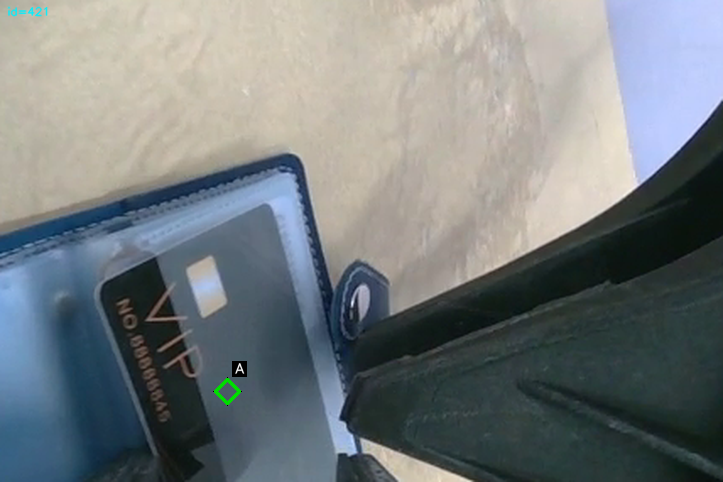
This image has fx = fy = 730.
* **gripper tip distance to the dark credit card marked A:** 21 millimetres
